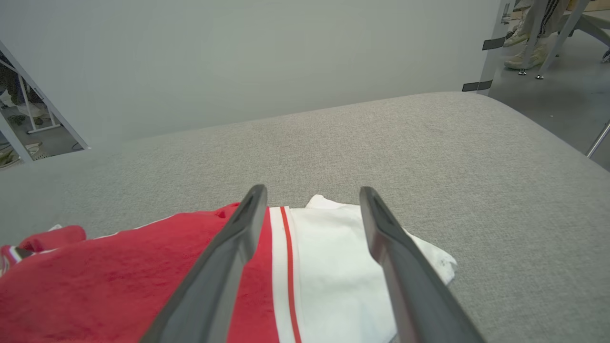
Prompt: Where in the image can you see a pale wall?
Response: (238, 62)

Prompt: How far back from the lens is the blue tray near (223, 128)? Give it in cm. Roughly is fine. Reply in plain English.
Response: I can't find the blue tray in this picture.

